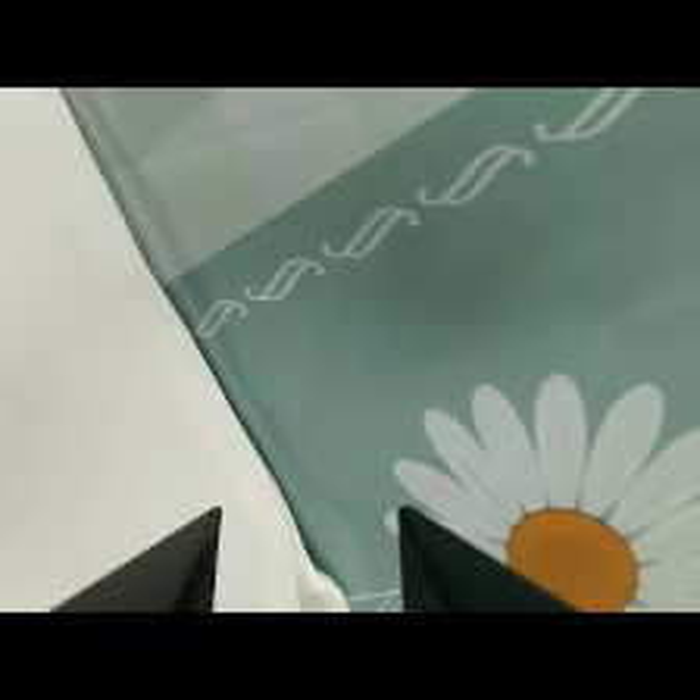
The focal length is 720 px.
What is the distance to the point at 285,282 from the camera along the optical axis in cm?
25.3

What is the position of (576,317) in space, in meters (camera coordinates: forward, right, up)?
(0.207, 0.079, 0.021)

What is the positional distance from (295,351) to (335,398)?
23mm

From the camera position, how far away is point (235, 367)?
0.278 metres

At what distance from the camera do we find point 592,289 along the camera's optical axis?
20.2cm

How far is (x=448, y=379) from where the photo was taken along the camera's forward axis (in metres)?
0.235

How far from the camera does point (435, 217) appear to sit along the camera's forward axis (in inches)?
8.56

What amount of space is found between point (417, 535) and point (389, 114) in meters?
0.127

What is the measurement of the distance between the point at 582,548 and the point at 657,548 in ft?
0.073

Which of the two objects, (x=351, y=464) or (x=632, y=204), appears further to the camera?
(x=351, y=464)

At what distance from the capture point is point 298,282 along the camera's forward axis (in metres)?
0.250

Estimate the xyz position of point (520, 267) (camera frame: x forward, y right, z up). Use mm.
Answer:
(210, 63, 36)

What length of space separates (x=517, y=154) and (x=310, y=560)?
18.3 centimetres

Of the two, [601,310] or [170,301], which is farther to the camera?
[170,301]

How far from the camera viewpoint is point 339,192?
9.09 inches

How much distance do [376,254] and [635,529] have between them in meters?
0.118

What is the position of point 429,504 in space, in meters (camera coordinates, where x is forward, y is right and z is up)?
(0.257, 0.045, -0.042)

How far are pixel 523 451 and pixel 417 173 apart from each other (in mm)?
94

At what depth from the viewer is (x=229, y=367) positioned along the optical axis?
279 millimetres

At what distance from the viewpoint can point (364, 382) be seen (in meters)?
0.251
